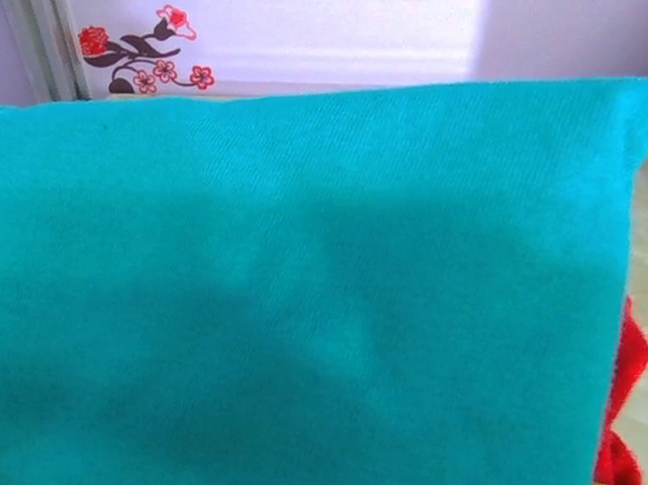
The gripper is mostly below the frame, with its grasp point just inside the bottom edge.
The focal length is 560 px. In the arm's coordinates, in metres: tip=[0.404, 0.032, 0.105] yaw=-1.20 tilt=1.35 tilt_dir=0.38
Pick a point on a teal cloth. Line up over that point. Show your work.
Teal cloth: at (261, 365)
Going straight down, the gripper lands at: (252, 471)
Offset right in the picture ~ 0.002 m
Offset up in the picture ~ 0.005 m
Picture right, in the arm's axes = (cos(yaw), sin(yaw)) = (cos(-1.20), sin(-1.20)) = (0.362, -0.932)
Picture up, in the arm's axes = (-sin(yaw), cos(yaw)) = (0.932, 0.362)
Move = offset right * picture right + offset up * picture up = 0.002 * (0.362, -0.932) + 0.005 * (0.932, 0.362) = (0.005, 0.000) m
New position = tip + move = (0.404, 0.032) + (0.005, 0.000) = (0.409, 0.032) m
Length of the move = sqrt(0.005**2 + 0.000**2) = 0.005 m
Lined up already (within 0.02 m)? 0.005 < 0.02, so yes
